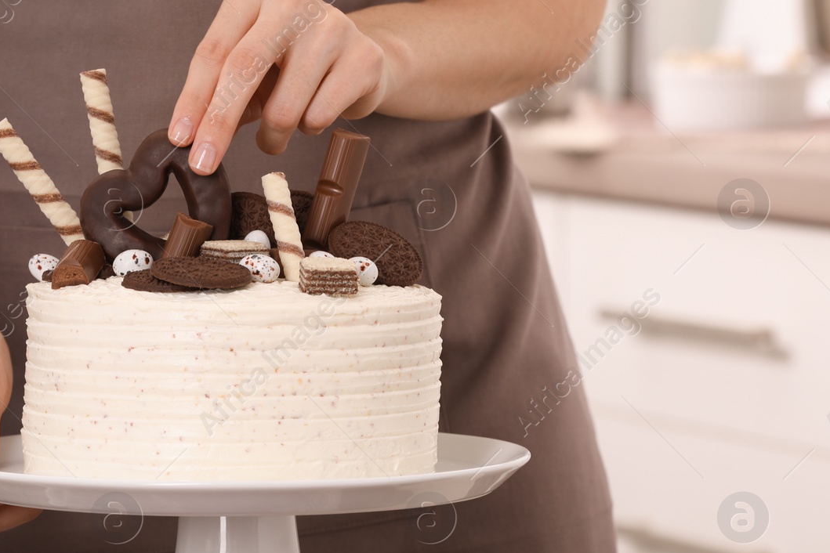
Camera-to-white wafer roll at (35, 181) range, in centimeters? Leave out the unit.
Answer:
113.1
how far is it the decorated cake at (221, 326) to the white wafer roll at (35, 181)
(in centimeters) Leave out the unit.
Answer:
17.4
Would you say the decorated cake at (221, 326) or the spot at (415, 65) is farther from the camera?
Answer:
spot at (415, 65)
Need depth of the chocolate candy piece at (147, 193) from the camera. (in centimeters) Leave out the unit.
Answer:
109.7
Is the spot at (145, 421) located more distant from the camera compared to the spot at (440, 133)? Answer yes or no.
Answer:
No
From where this photo was taken, how far away is the spot at (270, 500), in centimeters? Leave out the unit.
Answer:
97.9
